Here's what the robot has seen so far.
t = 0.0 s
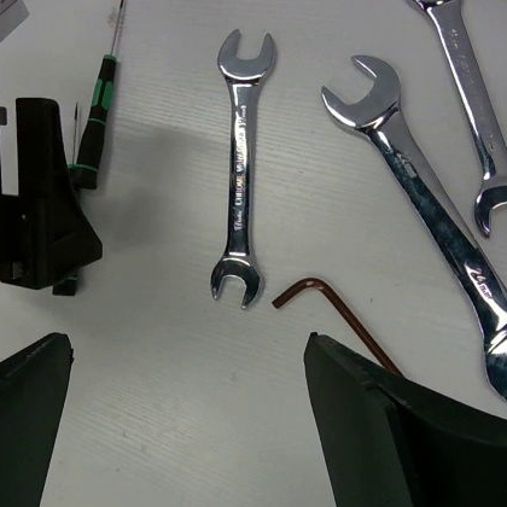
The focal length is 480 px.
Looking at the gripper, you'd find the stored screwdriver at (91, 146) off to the left in this shot.
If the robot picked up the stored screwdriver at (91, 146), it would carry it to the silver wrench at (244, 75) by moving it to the right in the frame.
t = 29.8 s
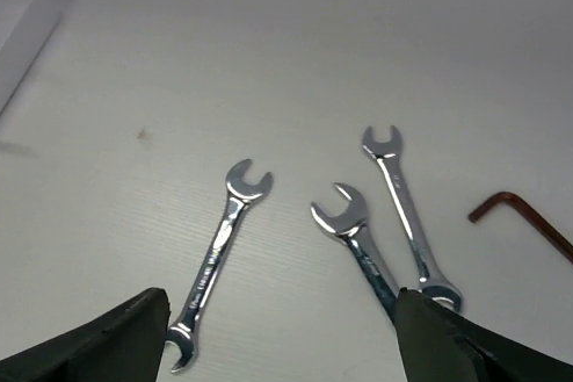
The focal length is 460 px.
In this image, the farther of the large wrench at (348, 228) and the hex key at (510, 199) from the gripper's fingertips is the hex key.
